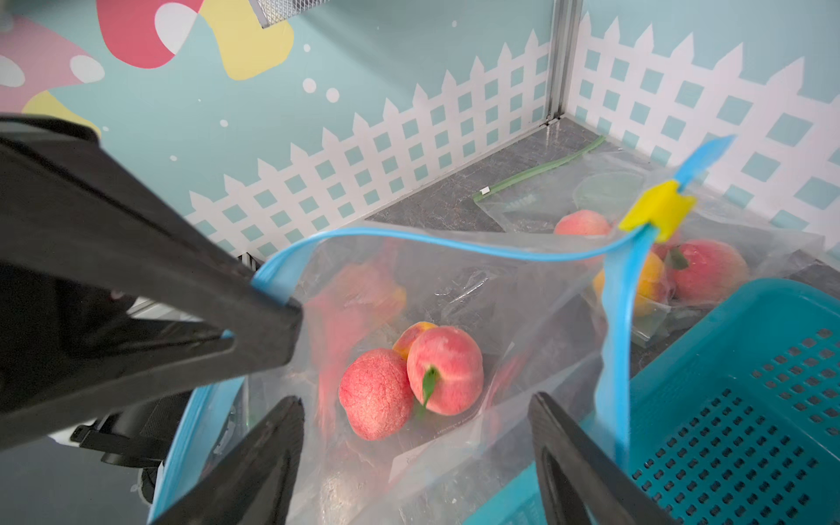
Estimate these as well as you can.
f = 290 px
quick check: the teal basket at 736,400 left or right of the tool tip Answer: right
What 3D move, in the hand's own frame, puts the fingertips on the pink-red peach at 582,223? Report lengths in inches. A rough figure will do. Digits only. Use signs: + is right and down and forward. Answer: (8, 2, 12)
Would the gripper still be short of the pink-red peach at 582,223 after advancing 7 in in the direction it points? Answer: Yes
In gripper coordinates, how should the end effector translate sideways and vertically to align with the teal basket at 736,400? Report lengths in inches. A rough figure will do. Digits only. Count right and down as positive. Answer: (12, 6)
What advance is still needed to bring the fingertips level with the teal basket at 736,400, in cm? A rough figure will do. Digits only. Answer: 14
